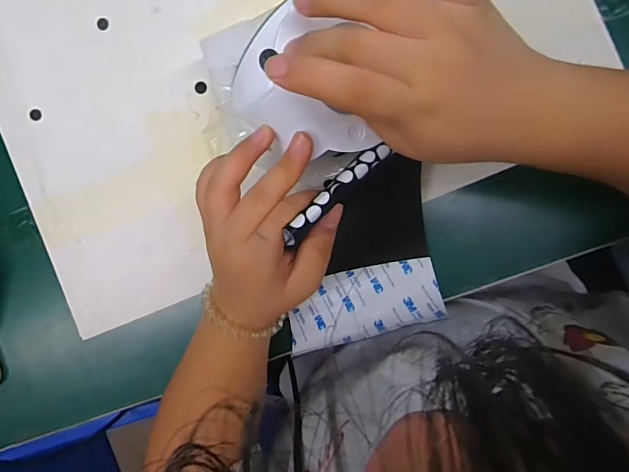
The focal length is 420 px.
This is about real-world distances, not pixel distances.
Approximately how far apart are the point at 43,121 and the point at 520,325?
431 millimetres

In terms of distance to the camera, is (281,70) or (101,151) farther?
(101,151)

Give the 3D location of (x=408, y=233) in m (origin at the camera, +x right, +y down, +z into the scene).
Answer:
(0.074, -0.002, 0.330)

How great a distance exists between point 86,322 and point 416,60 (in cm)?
35.5

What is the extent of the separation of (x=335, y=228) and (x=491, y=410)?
0.479 ft

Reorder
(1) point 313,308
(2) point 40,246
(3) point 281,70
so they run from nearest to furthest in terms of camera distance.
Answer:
(3) point 281,70
(1) point 313,308
(2) point 40,246

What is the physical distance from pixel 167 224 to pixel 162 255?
0.028m

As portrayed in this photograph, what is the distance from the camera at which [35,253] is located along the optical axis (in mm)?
388

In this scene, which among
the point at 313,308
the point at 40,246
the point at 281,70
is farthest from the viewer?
the point at 40,246

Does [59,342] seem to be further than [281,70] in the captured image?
Yes

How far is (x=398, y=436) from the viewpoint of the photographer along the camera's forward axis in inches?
10.83

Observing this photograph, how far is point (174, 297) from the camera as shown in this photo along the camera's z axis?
0.366 meters

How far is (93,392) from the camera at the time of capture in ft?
1.270

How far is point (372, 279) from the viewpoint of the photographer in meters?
0.342

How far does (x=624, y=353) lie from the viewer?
0.225 m

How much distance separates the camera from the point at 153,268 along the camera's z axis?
0.369m

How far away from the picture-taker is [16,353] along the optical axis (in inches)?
15.78

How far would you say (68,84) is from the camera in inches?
14.86

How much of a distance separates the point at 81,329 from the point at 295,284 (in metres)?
0.242

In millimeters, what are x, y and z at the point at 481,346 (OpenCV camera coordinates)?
(116, 77, 293)

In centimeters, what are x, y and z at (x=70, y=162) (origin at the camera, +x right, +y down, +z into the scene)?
(-21.9, -6.6, 37.7)

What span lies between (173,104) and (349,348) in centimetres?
27.7

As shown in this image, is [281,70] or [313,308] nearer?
[281,70]
